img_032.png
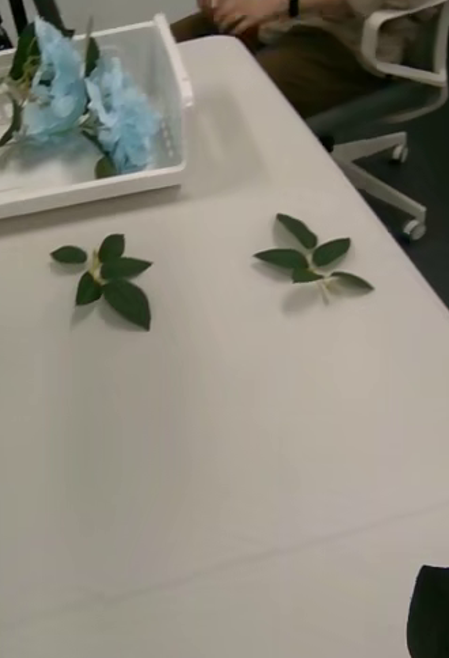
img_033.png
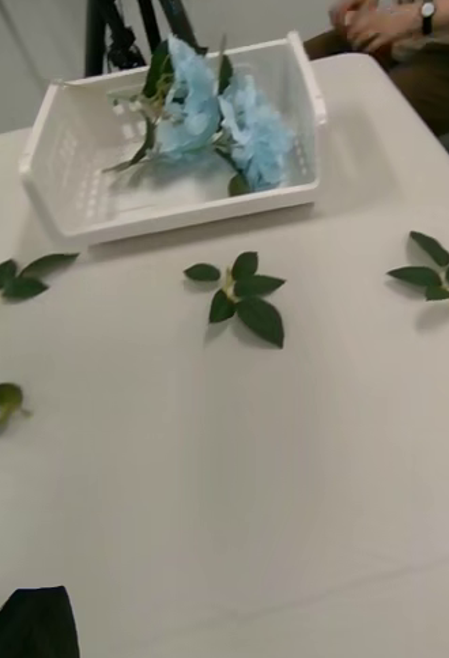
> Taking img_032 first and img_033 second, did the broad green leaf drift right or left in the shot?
Right
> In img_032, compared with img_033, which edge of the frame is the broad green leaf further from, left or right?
Right
